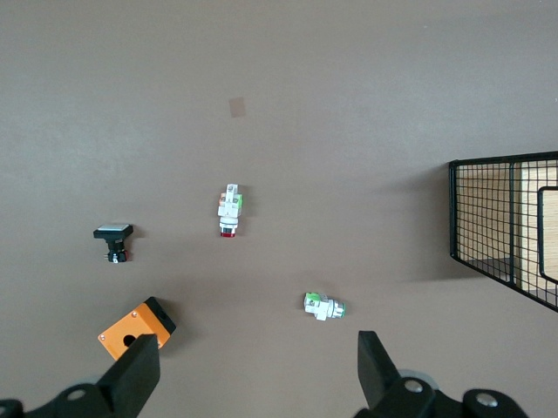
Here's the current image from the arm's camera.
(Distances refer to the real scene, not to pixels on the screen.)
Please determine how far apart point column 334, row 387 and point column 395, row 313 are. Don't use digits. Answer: seventeen centimetres
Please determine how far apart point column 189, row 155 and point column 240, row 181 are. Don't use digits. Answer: nine centimetres
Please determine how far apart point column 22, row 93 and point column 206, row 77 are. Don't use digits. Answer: thirty centimetres
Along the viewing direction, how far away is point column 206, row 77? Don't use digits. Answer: fifty-three centimetres
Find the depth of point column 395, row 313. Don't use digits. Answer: fifty-six centimetres
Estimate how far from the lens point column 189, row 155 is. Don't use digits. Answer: fifty-four centimetres
